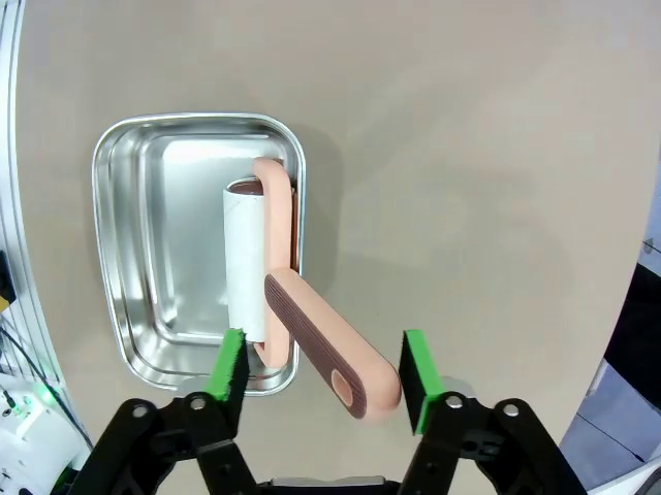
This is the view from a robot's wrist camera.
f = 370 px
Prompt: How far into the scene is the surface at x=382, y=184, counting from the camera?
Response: 257 mm

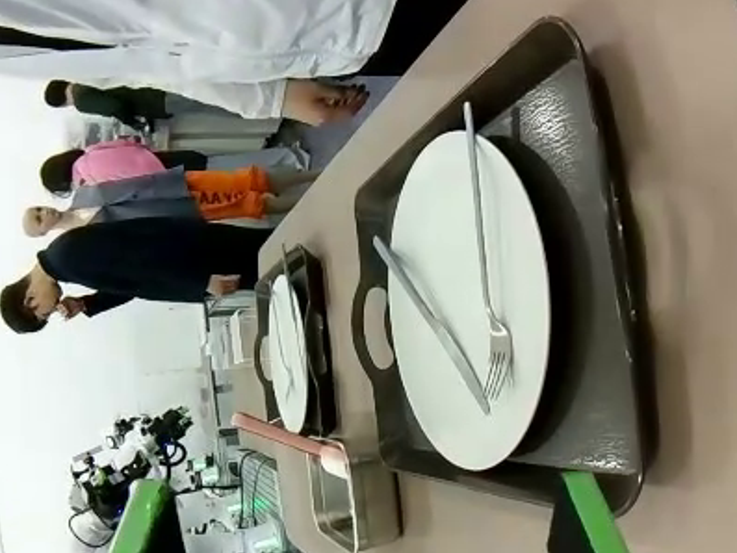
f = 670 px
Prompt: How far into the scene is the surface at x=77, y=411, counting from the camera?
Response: 4640 mm

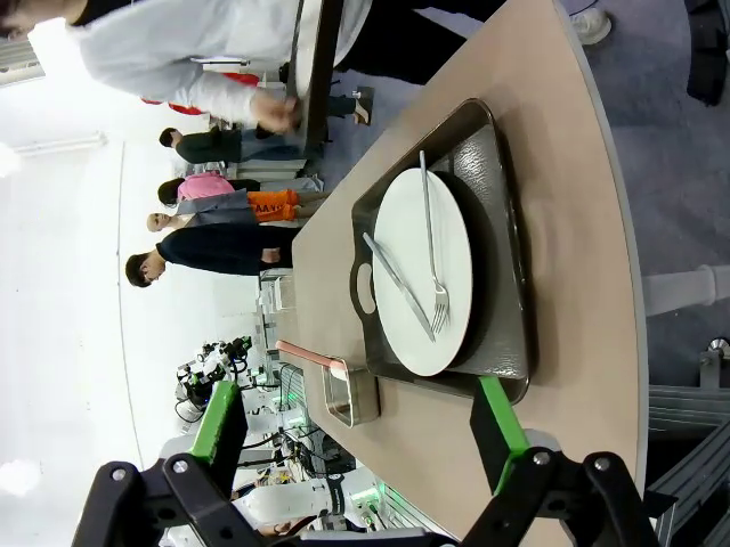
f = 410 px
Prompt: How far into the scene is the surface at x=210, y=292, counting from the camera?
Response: 4881 mm

